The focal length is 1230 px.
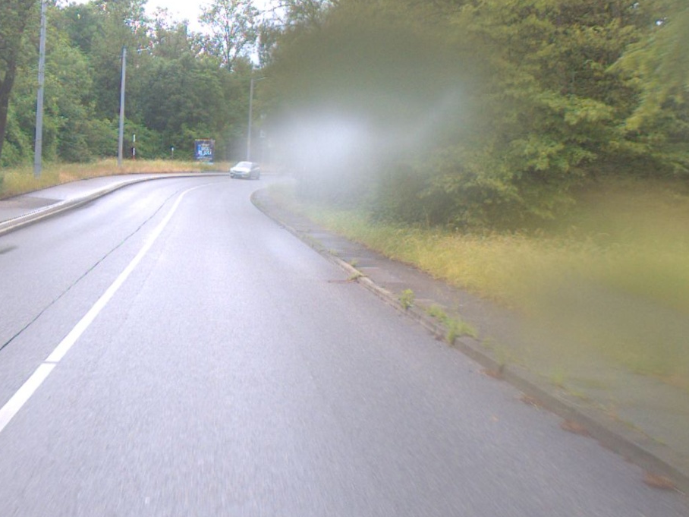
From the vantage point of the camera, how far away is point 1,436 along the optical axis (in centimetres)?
752

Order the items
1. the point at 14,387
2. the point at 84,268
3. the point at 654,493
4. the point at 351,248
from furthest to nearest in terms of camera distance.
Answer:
the point at 351,248
the point at 84,268
the point at 14,387
the point at 654,493

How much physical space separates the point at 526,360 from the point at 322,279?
998 centimetres

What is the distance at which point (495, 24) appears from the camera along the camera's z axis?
2550cm

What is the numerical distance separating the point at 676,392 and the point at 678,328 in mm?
1335

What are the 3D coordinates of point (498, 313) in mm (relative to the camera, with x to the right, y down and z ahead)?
(1836, 626, 14984)

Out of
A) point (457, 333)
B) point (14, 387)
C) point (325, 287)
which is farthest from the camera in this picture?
point (325, 287)

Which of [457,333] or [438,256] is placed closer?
[457,333]

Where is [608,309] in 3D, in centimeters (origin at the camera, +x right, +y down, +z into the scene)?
(265, 48, 1271)

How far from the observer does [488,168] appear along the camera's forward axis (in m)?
24.2

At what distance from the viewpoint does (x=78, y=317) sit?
13.9 metres

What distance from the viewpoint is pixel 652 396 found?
942 centimetres

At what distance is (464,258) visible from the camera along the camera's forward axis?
18.2 m

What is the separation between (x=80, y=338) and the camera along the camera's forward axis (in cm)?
1206

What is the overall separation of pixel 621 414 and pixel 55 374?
4.46 meters

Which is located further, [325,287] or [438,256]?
[438,256]

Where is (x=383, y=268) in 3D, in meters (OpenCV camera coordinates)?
(0.69, 0.16, 22.40)

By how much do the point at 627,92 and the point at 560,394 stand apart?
21.6 m

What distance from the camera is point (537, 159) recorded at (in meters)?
23.9

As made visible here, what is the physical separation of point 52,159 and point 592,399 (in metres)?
67.1

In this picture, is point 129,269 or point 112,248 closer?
point 129,269

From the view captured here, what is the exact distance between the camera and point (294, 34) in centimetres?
6161

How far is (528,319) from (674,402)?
17.3 ft
